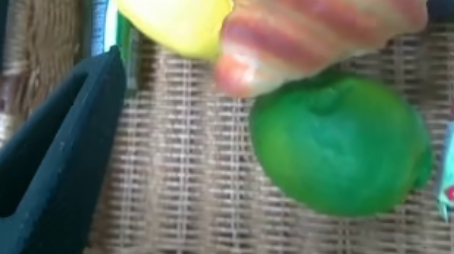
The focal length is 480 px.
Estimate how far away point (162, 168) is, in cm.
26.7
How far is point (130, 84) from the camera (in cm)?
26.2
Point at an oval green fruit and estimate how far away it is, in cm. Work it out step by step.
Position in the image: (341, 140)
Edges: (265, 172), (421, 120)
Size in pixels = sqrt((421 - 265)**2 + (172 - 120)**2) = 164 px
Physical size ~ 7.1 cm
Distance from the camera = focal length * physical size / size in pixels = 480 * 7.1 / 164 = 20.8 cm
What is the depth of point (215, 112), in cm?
26.7
